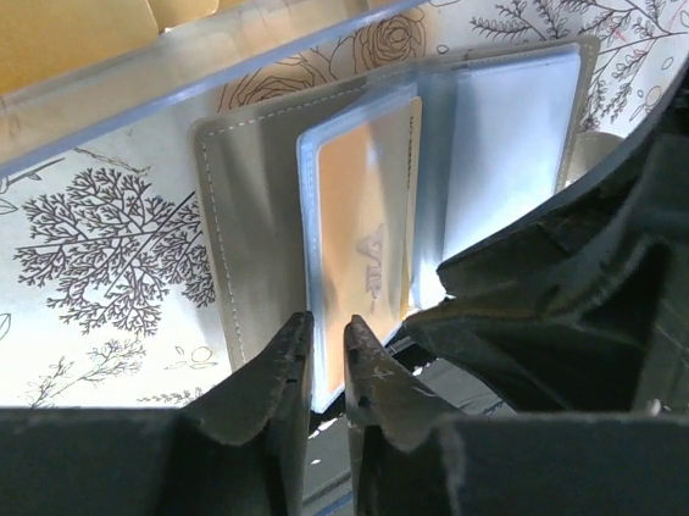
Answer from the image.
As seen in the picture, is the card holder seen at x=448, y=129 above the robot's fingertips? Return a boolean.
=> true
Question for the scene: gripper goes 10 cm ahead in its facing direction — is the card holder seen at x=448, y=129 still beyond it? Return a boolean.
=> false
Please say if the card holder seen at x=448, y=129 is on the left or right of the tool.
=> right
